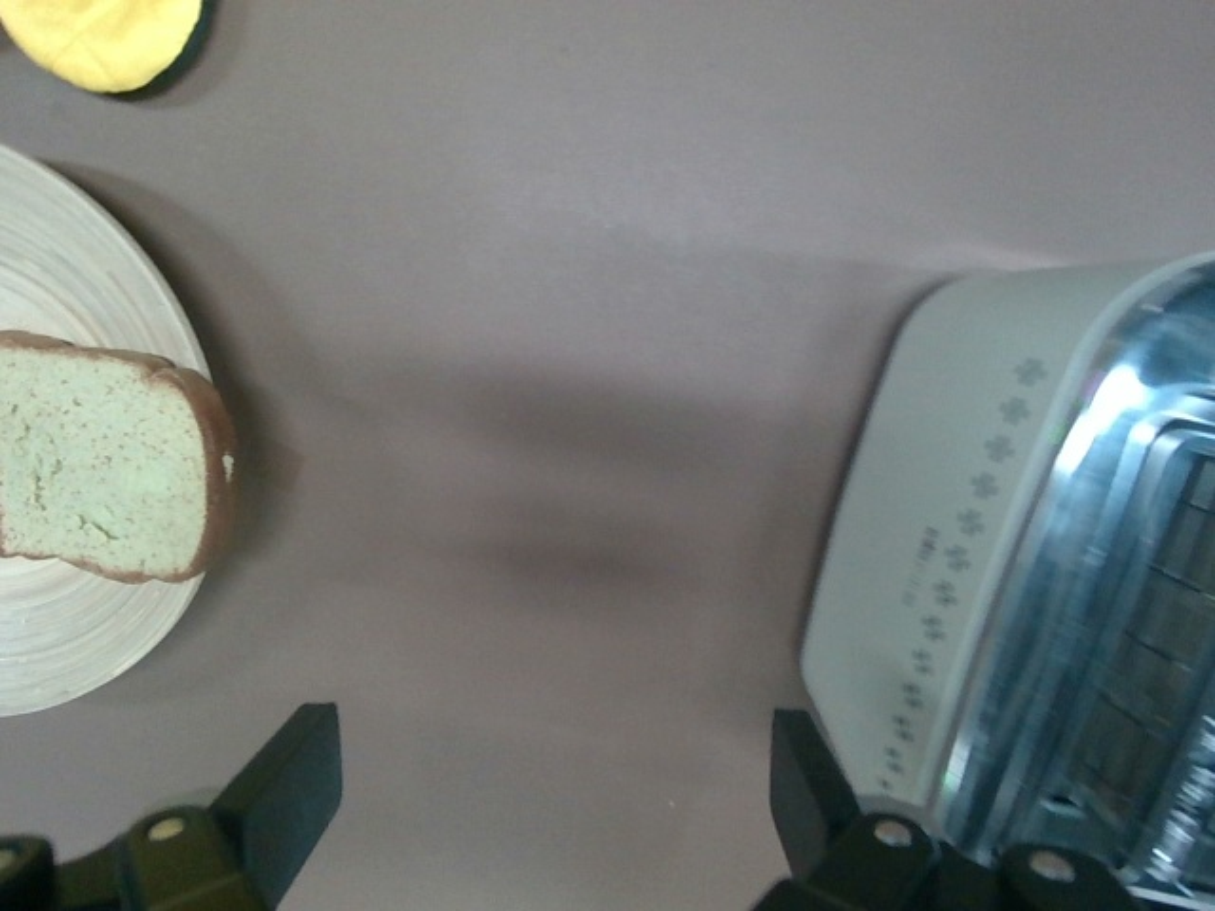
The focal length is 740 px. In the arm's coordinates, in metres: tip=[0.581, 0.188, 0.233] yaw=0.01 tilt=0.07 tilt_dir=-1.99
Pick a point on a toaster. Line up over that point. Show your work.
Toaster: at (971, 568)
Going straight down, the gripper lands at: (600, 490)
Error right in the picture ≈ 0.125 m
Error up in the picture ≈ 0.009 m, ignoring height (the point only appears below the landing spot because of the viewpoint)
Picture right, in the arm's axes = (cos(yaw), sin(yaw)) = (cos(0.01), sin(0.01)) = (1.000, 0.010)
Picture up, in the arm's axes = (-sin(yaw), cos(yaw)) = (-0.010, 1.000)
Move = error right × picture right + error up × picture up = 0.125 × (1.000, 0.010) + 0.009 × (-0.010, 1.000) = (0.125, 0.010) m
Goal = tip + move = (0.581, 0.188) + (0.125, 0.010) = (0.706, 0.198) m
Length of the move = √(0.125² + 0.010²) = 0.125 m
Already lined up (within 0.02 m)? 0.125 ≥ 0.02, so no
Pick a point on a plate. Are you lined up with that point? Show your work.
Plate: at (67, 627)
Going straight down, the gripper lands at: (600, 490)
Error right in the picture ≈ -0.292 m
Error up in the picture ≈ -0.069 m
Picture right, in the arm's axes = (cos(yaw), sin(yaw)) = (cos(0.01), sin(0.01)) = (1.000, 0.010)
Picture up, in the arm's axes = (-sin(yaw), cos(yaw)) = (-0.010, 1.000)
Move = error right × picture right + error up × picture up = -0.292 × (1.000, 0.010) + (-0.069) × (-0.010, 1.000) = (-0.291, -0.072) m
Goal = tip + move = (0.581, 0.188) + (-0.291, -0.072) = (0.290, 0.116) m
Length of the move = √((-0.291)² + (-0.072)²) = 0.300 m
Lined up (within 0.02 m)? 0.300 ≥ 0.02, so no
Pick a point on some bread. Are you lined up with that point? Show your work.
Bread: at (107, 456)
Going straight down, the gripper lands at: (600, 490)
Error right in the picture ≈ -0.235 m
Error up in the picture ≈ 0.030 m
Picture right, in the arm's axes = (cos(yaw), sin(yaw)) = (cos(0.01), sin(0.01)) = (1.000, 0.010)
Picture up, in the arm's axes = (-sin(yaw), cos(yaw)) = (-0.010, 1.000)
Move = error right × picture right + error up × picture up = -0.235 × (1.000, 0.010) + 0.030 × (-0.010, 1.000) = (-0.235, 0.028) m
Goal = tip + move = (0.581, 0.188) + (-0.235, 0.028) = (0.346, 0.216) m
Length of the move = √((-0.235)² + 0.028²) = 0.237 m
Lined up (within 0.02 m)? 0.237 ≥ 0.02, so no
